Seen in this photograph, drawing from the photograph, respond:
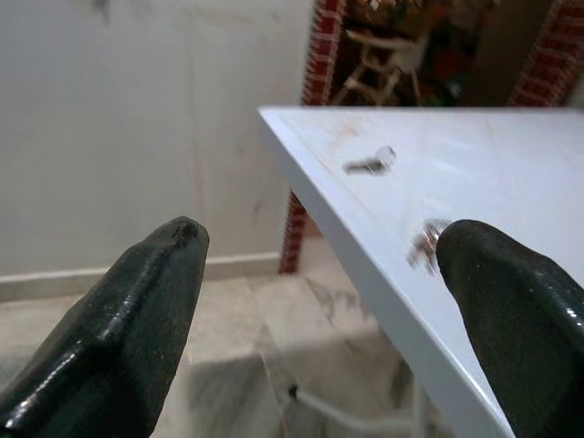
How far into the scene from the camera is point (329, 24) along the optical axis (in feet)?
2.944

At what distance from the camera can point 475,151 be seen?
0.530 metres

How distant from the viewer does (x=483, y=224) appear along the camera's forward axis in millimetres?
94

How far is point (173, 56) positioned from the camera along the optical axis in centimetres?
88.5

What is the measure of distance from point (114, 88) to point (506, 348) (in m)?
0.986

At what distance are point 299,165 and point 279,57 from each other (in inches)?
24.96

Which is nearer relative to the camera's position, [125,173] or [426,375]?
[426,375]

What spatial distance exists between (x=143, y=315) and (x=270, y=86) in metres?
0.984

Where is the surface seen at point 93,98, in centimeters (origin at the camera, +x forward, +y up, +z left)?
(87.4, 27.1, 47.6)

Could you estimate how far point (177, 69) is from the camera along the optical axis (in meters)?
0.898

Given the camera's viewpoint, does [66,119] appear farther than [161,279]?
Yes

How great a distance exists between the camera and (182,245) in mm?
83

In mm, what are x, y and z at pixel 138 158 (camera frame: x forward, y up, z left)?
(960, 140, 404)

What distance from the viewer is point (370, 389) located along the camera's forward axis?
946mm

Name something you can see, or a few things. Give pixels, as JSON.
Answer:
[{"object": "key ring", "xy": [424, 245]}]

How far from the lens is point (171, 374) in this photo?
0.078 m

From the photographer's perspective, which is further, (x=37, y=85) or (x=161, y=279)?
(x=37, y=85)

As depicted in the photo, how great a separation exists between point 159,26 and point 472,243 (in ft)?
3.115
